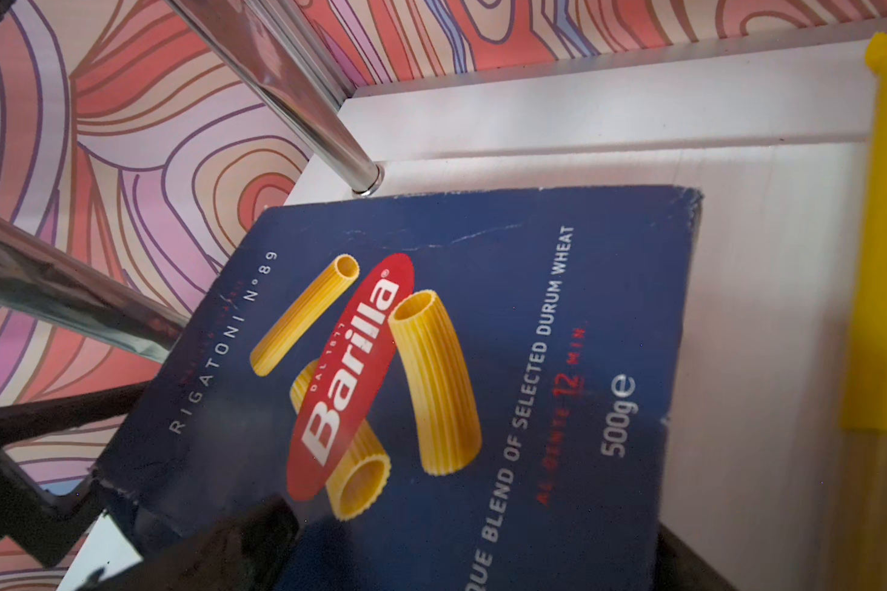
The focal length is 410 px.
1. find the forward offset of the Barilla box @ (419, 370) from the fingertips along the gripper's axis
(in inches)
1.6 in.
